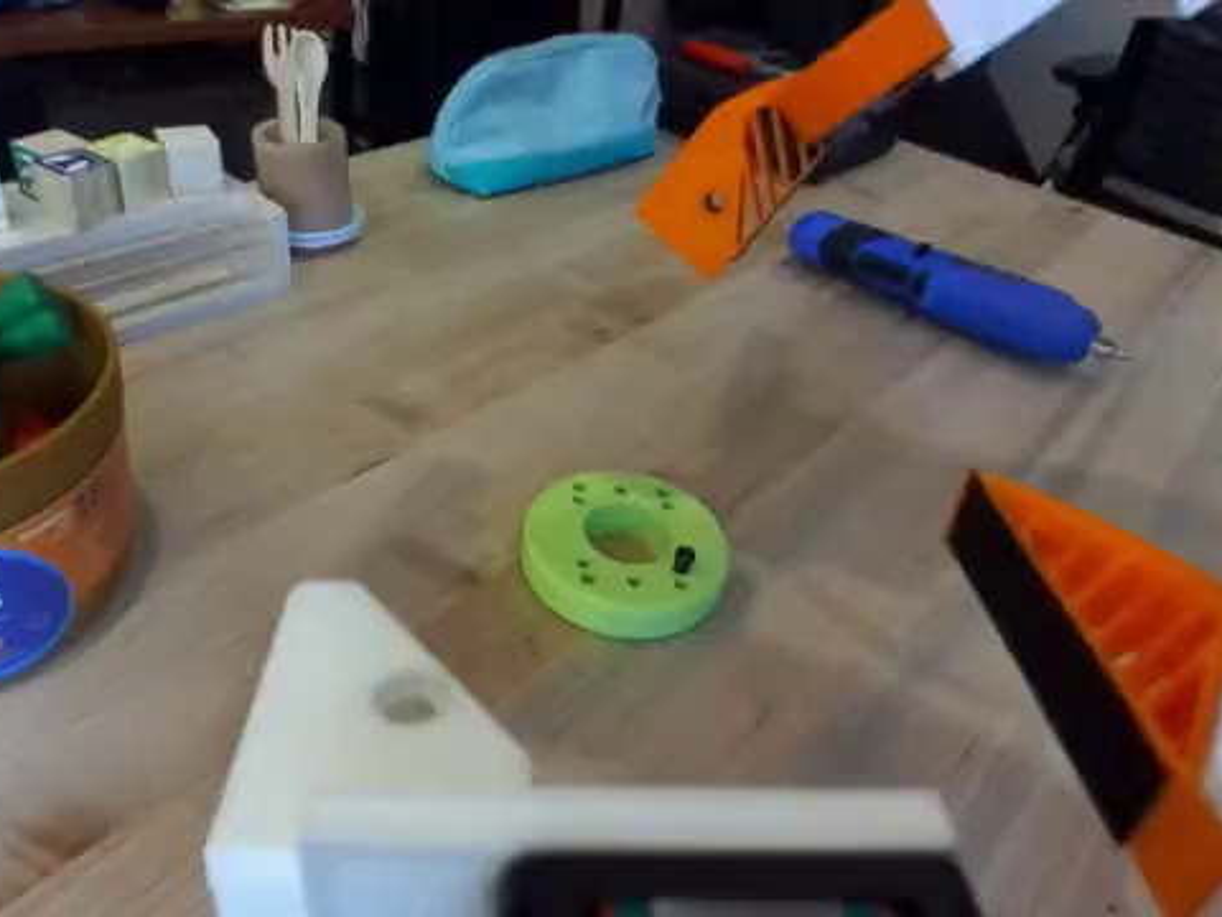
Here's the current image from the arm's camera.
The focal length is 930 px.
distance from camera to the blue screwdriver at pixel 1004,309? Approximately 576 millimetres.
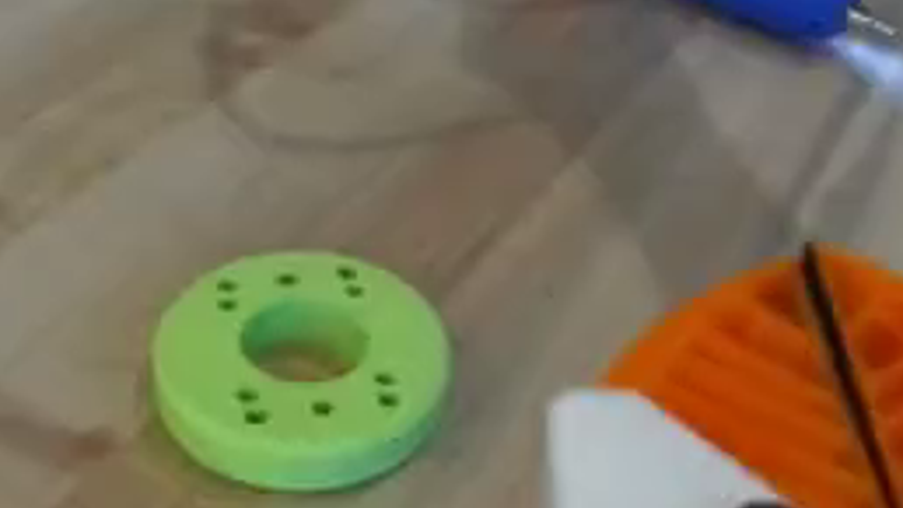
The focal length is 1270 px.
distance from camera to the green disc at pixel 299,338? Approximately 403 millimetres.
